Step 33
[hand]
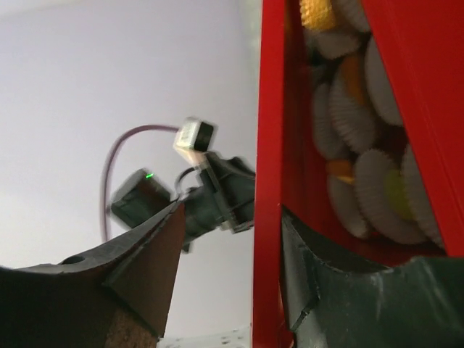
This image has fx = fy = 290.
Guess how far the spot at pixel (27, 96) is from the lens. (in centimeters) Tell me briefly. Roughly 66.9 cm from the viewpoint.
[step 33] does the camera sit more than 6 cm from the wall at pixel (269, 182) yep
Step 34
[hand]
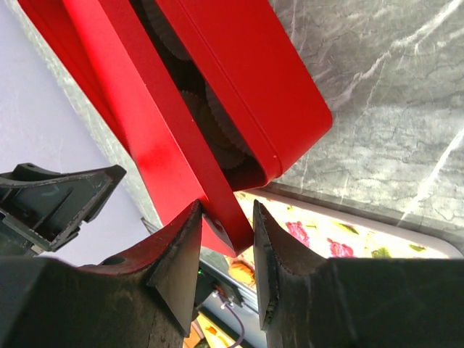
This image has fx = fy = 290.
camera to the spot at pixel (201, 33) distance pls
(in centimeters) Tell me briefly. Estimated at 12.7 cm.
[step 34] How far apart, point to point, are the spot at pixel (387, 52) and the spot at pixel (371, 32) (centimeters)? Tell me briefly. Roughly 1.3 cm.
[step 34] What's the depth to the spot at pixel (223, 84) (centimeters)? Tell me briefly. Estimated at 13.1 cm.
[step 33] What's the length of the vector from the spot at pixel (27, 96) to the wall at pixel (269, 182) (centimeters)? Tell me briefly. Roughly 76.8 cm in a straight line.
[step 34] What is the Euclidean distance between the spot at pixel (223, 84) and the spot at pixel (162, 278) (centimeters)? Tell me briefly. Close to 9.2 cm.
